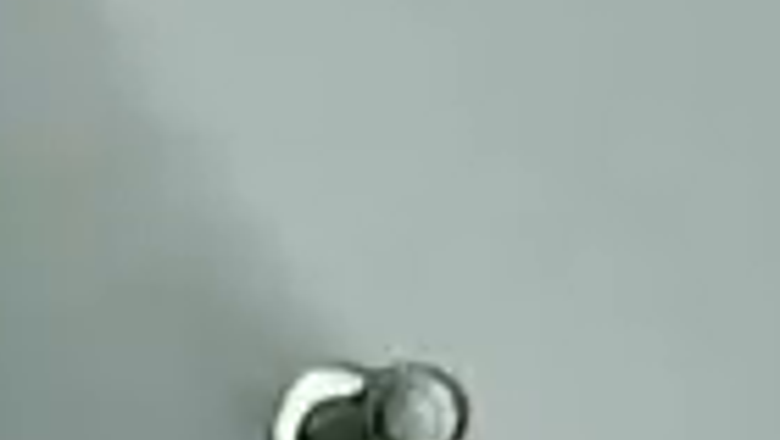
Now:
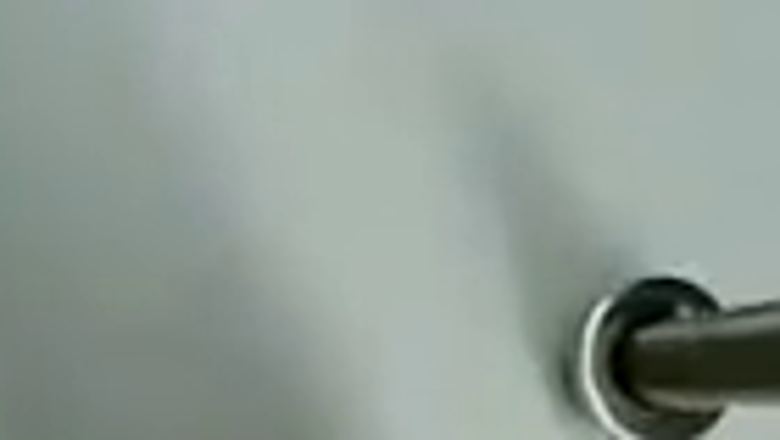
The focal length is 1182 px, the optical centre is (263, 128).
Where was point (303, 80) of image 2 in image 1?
[44, 197]
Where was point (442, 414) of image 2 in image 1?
out of view
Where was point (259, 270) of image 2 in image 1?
[4, 362]
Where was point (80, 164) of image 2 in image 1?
out of view
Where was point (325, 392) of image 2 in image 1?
out of view
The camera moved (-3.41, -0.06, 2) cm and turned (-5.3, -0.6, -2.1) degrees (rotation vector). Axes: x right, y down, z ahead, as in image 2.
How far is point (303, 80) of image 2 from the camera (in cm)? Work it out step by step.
Same point in image 1: (44, 197)
Lens distortion: small
Without the rotation = (44, 197) rotated by (5.3, 0.6, 2.1) degrees = (57, 80)
Disparity in x = 57 − 303 = -246 px
Pixels from centre = 57 − 263 = -206 px
Depth = (focal length × move right − pixels from centre × move ahead) / disparity = (1182 × (-3.41) − (-206) × 2) / (-246) = (-4030.62 − (-412)) / (-246) = -3618.62 / (-246) = 14.7 cm
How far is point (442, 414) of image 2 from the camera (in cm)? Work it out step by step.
Same point in image 1: out of view, so can't triangulate
Estimated depth ≈ 13.7 cm
